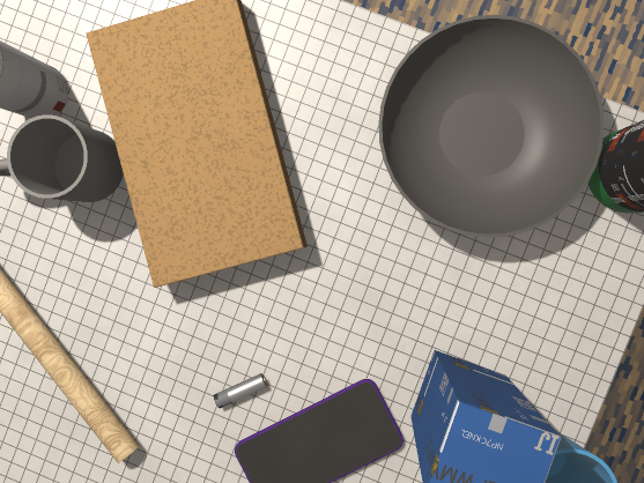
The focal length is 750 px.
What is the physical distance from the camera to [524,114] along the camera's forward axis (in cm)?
68.2

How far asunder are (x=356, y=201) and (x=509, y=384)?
0.212 m

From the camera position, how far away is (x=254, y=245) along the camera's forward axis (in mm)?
665

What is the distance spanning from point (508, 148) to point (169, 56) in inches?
12.49

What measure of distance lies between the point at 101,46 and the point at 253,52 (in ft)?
0.449

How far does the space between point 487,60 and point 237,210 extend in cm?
26.2

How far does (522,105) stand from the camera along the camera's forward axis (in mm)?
682

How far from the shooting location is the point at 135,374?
0.717m

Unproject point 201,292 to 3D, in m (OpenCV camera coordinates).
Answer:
(-0.115, 0.049, 0.711)

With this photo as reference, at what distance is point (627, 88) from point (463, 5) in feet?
1.126

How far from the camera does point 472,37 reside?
65.6 cm

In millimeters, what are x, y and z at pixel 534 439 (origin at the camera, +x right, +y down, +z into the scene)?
(137, 128, 483)

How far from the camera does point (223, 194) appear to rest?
666 millimetres

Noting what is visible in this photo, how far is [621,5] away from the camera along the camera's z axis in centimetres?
139.6

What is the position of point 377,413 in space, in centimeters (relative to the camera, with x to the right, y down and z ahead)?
(5.1, 15.9, 69.2)

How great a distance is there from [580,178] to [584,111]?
0.060 meters

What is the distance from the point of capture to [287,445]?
699 millimetres

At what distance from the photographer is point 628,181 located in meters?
0.578
